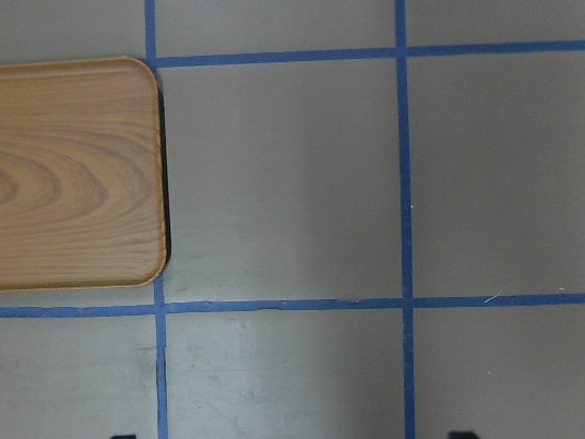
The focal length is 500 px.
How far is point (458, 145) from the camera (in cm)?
48.2
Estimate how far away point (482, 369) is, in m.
0.486
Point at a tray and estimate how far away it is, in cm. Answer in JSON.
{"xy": [19, 175], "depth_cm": 49.9}
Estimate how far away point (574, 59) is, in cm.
47.4
